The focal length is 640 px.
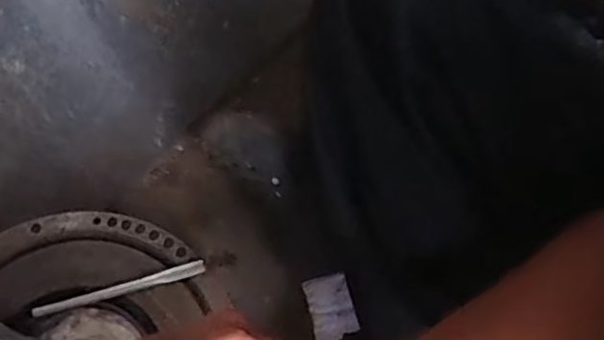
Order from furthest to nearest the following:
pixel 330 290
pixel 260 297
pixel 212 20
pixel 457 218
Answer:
pixel 212 20, pixel 260 297, pixel 330 290, pixel 457 218

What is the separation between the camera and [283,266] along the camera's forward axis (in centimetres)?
59.4

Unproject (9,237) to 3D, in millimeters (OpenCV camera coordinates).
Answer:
(-244, 56, 542)

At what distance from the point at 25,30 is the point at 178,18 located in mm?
163

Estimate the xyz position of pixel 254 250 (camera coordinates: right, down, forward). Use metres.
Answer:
(-0.044, 0.074, 0.595)

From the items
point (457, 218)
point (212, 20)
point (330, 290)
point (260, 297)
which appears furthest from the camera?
point (212, 20)

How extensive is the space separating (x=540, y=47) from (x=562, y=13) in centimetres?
4.4

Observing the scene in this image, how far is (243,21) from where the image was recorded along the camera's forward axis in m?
0.667

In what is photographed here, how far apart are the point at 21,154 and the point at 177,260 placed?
21.5cm

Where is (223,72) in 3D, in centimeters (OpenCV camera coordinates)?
(-8.1, -10.0, 65.2)

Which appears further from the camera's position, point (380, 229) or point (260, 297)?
point (260, 297)

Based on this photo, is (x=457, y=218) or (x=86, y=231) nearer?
(x=457, y=218)

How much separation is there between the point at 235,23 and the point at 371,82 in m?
0.292

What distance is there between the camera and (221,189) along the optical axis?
61.2cm

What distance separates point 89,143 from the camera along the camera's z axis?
0.639m

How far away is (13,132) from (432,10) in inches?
17.42

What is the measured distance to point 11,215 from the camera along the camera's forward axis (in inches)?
24.14

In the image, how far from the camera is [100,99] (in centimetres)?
65.2

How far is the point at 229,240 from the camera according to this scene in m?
0.600

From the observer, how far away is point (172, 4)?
674mm

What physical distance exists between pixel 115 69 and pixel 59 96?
6.2cm

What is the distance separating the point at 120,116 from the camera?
64.4 cm
